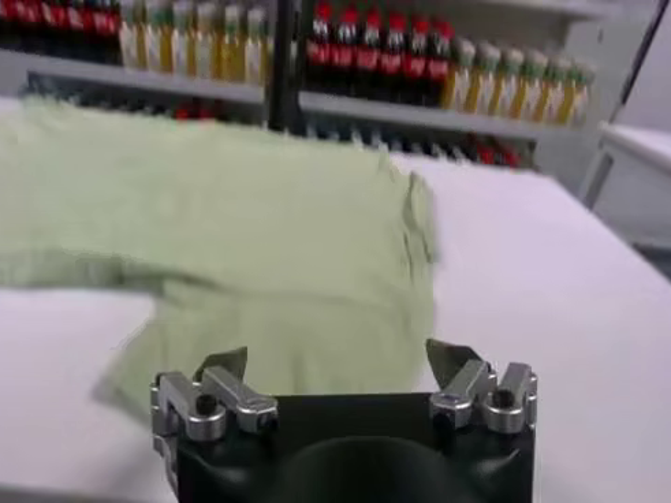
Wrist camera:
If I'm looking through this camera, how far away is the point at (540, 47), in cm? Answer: 132.6
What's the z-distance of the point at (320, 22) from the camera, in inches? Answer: 47.7
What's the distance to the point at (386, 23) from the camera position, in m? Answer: 1.236
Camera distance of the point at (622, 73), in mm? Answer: 1203
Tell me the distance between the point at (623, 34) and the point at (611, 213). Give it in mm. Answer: 1202
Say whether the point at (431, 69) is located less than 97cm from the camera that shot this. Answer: No.
